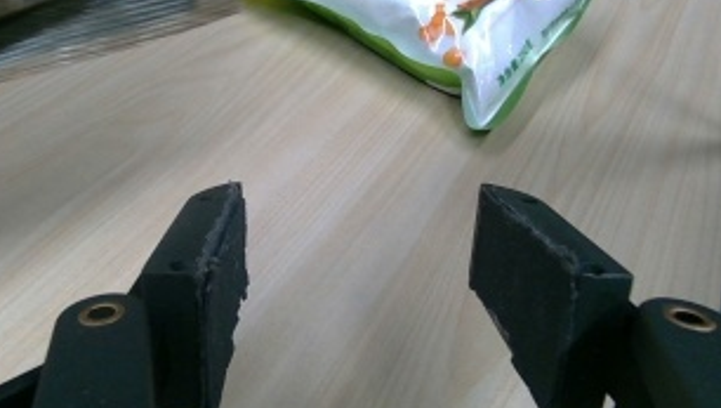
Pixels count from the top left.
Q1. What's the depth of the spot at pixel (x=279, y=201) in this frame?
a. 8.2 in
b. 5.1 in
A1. a

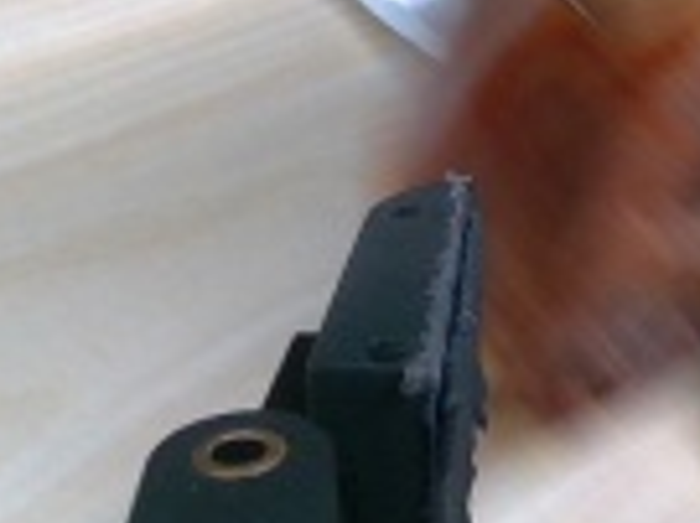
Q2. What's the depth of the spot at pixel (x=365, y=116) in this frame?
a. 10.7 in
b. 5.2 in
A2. a

